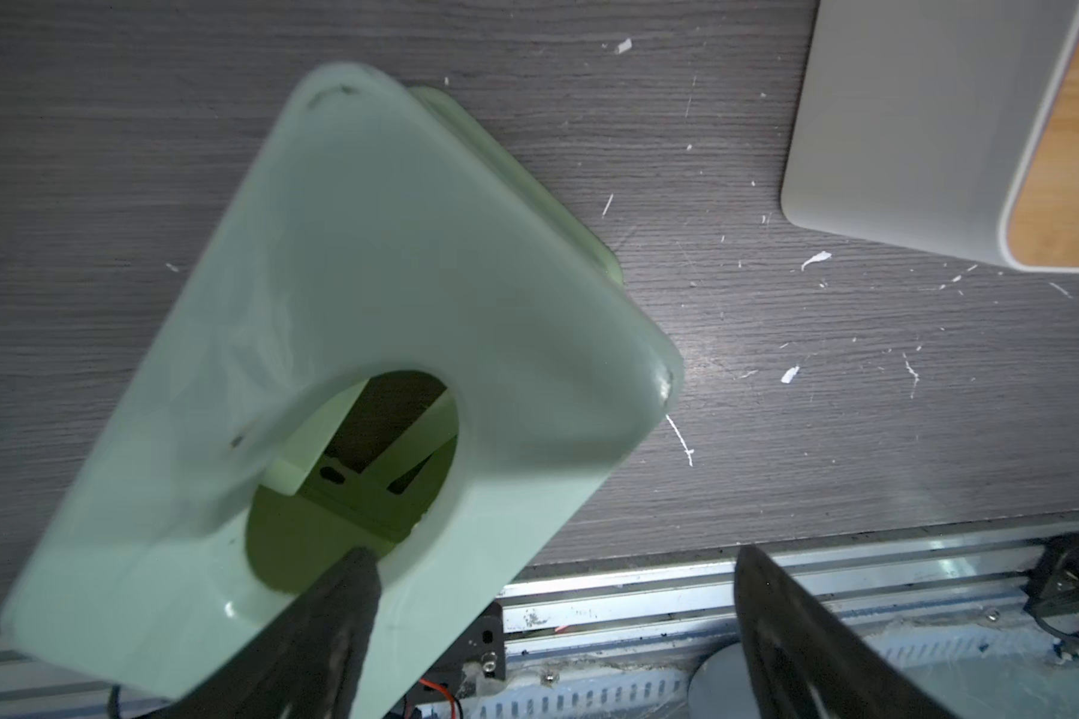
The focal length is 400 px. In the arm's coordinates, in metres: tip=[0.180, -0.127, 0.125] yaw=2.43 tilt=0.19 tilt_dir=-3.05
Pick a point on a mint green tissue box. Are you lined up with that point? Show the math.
Mint green tissue box: at (394, 280)
Spot straight below the gripper: (538, 525)
Error right in the picture ≈ -0.030 m
Error up in the picture ≈ 0.064 m
Picture right, in the arm's axes = (cos(yaw), sin(yaw)) = (cos(2.43), sin(2.43)) = (-0.757, 0.653)
Picture up, in the arm's axes = (-sin(yaw), cos(yaw)) = (-0.653, -0.757)
Move = error right × picture right + error up × picture up = -0.030 × (-0.757, 0.653) + 0.064 × (-0.653, -0.757) = (-0.019, -0.068) m
New position = tip + move = (0.180, -0.127) + (-0.019, -0.068) = (0.161, -0.195) m
Length of the move = √((-0.019)² + (-0.068)²) = 0.071 m
Lined up (within 0.02 m)? 0.071 ≥ 0.02, so no
